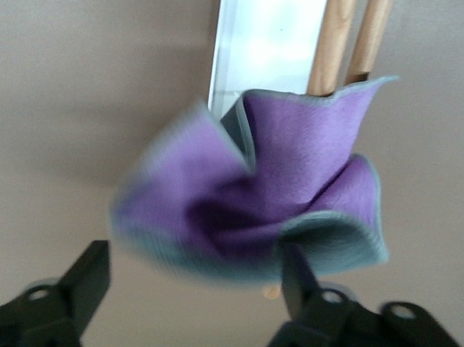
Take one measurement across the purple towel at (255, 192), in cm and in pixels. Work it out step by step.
Real size ≈ 10.5 cm
Endpoints: (246, 92), (264, 281)
Size in pixels = √((264 - 246)² + (281 - 92)²) = 190 px
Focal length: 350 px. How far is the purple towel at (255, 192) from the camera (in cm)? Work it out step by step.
Depth = focal length × real size / size in pixels = 350 × 10.5 / 190 = 19.3 cm
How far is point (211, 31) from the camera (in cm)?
29.8
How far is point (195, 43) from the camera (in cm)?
29.9
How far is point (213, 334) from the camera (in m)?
0.440
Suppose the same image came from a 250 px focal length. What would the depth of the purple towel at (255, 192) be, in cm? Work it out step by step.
Depth = focal length × real size / size in pixels = 250 × 10.5 / 190 = 13.8 cm
